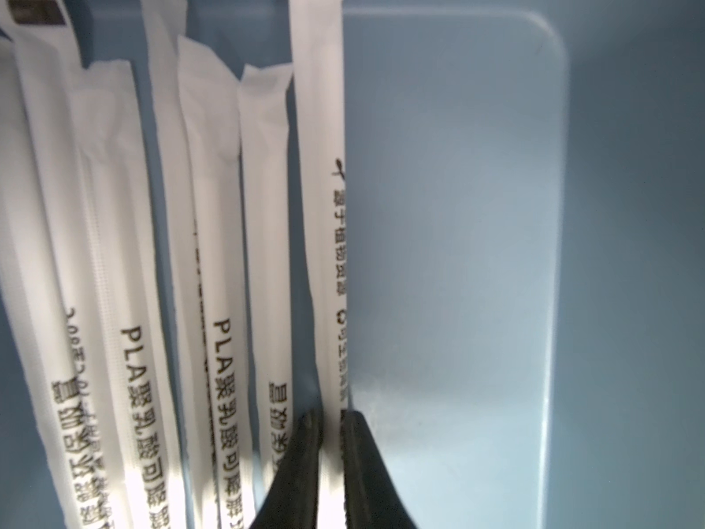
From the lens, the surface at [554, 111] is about 98 millimeters away.
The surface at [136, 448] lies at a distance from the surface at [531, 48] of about 165 millimeters.
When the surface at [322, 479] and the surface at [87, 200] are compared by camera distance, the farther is the surface at [322, 479].
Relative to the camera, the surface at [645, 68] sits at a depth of 82 millimeters.
